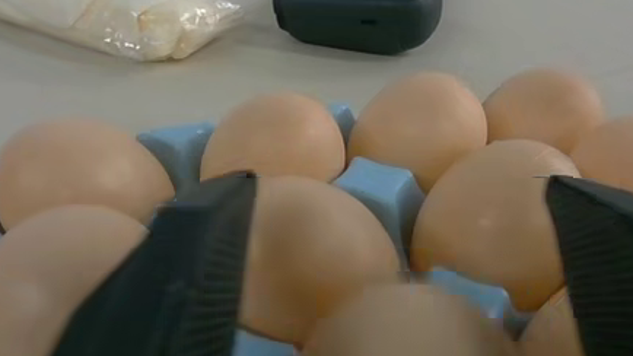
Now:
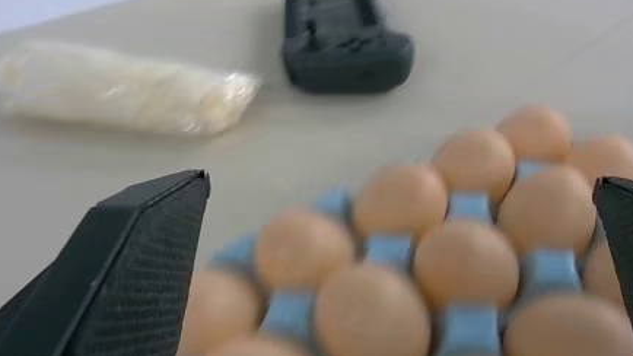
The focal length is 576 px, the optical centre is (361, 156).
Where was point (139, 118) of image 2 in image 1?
[81, 27]
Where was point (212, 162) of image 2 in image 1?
[129, 86]
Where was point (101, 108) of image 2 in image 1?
[48, 11]
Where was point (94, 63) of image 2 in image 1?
out of view
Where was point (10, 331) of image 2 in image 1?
on the gripper
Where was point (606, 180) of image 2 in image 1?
on the gripper
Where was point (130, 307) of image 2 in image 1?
on the gripper
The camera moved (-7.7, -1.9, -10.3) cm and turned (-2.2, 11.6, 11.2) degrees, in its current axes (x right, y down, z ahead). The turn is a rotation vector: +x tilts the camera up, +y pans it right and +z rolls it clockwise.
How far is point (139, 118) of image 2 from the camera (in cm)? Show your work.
In image 1: (81, 27)
Lens distortion: small
Without the rotation = (81, 27) rotated by (2.2, -11.6, -11.2) degrees = (-111, 62)
Parallax in x = -111 - 139 = -250 px
Pixels from centre = -111 - 361 = -472 px
Depth = (focal length · move right - pixels from centre · move ahead) / parallax = (576 · (-7.7) - (-472) · (-10.3)) / (-250) = (-4435.2 - 4861.6) / (-250) = -9296.8 / (-250) = 37.2 cm
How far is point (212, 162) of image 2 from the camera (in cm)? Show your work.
In image 1: (129, 86)
Lens distortion: small
Without the rotation = (129, 86) rotated by (2.2, -11.6, -11.2) degrees = (-35, 119)
Parallax in x = -35 - 212 = -247 px
Pixels from centre = -35 - 361 = -396 px
Depth = (focal length · move right - pixels from centre · move ahead) / parallax = (576 · (-7.7) - (-396) · (-10.3)) / (-247) = (-4435.2 - 4078.8) / (-247) = -8514 / (-247) = 34.5 cm
